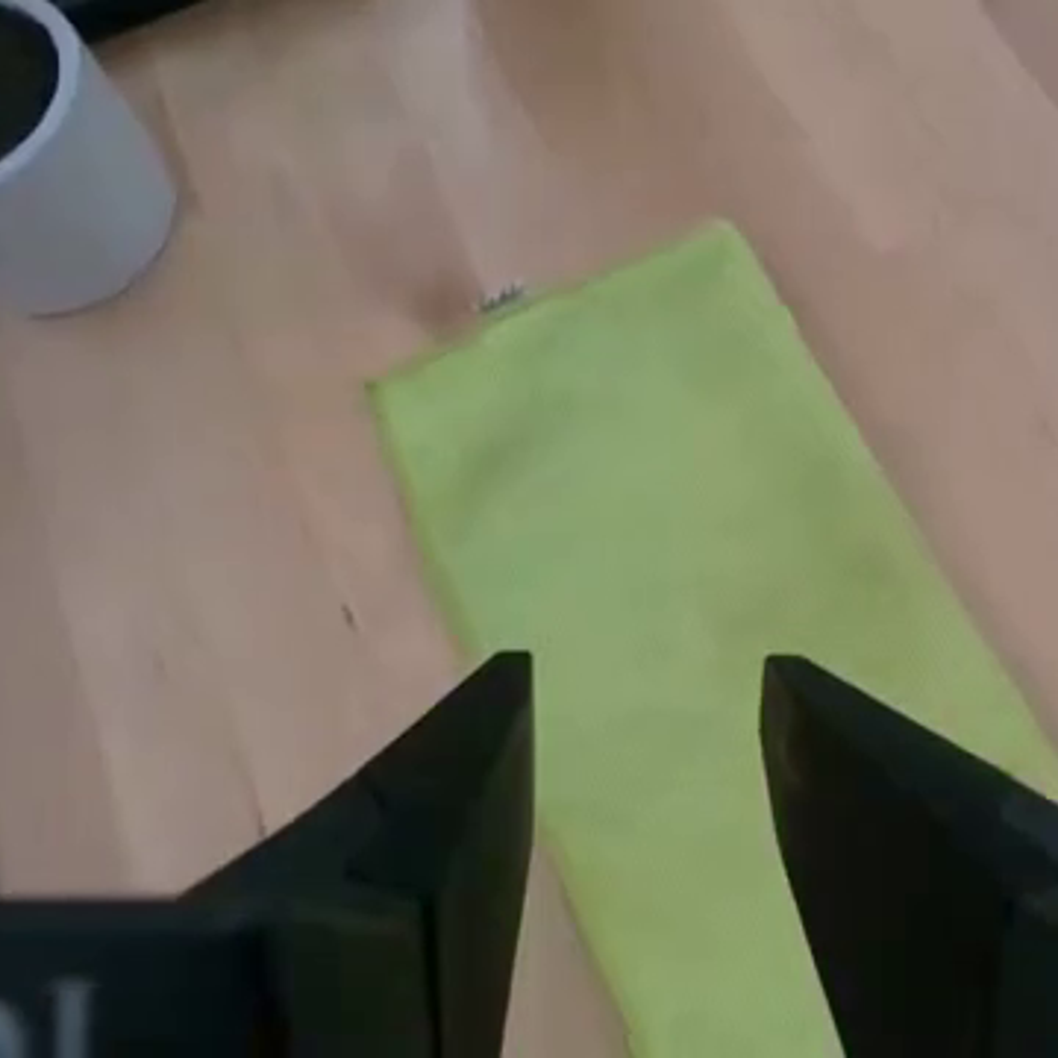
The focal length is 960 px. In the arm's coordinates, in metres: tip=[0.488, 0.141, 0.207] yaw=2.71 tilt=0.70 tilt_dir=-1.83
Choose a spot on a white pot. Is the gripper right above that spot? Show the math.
White pot: at (7, 163)
Going straight down, the gripper lands at: (697, 797)
Error right in the picture ≈ -0.217 m
Error up in the picture ≈ 0.197 m
Picture right, in the arm's axes = (cos(yaw), sin(yaw)) = (cos(2.71), sin(2.71)) = (-0.908, 0.418)
Picture up, in the arm's axes = (-sin(yaw), cos(yaw)) = (-0.418, -0.908)
Move = error right × picture right + error up × picture up = -0.217 × (-0.908, 0.418) + 0.197 × (-0.418, -0.908) = (0.115, -0.270) m
New position = tip + move = (0.488, 0.141) + (0.115, -0.270) = (0.603, -0.129) m
Length of the move = √(0.115² + (-0.270)²) = 0.293 m
Lined up (within 0.02 m)? 0.293 ≥ 0.02, so no
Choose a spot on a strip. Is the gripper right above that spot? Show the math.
Strip: at (662, 530)
Going straight down, the gripper lands at: (697, 797)
Error right in the picture ≈ -0.008 m
Error up in the picture ≈ 0.090 m
Picture right, in the arm's axes = (cos(yaw), sin(yaw)) = (cos(2.71), sin(2.71)) = (-0.908, 0.418)
Picture up, in the arm's axes = (-sin(yaw), cos(yaw)) = (-0.418, -0.908)
Move = error right × picture right + error up × picture up = -0.008 × (-0.908, 0.418) + 0.090 × (-0.418, -0.908) = (-0.030, -0.085) m
New position = tip + move = (0.488, 0.141) + (-0.030, -0.085) = (0.458, 0.056) m
Length of the move = √((-0.030)² + (-0.085)²) = 0.090 m
Lined up (within 0.02 m)? 0.090 ≥ 0.02, so no
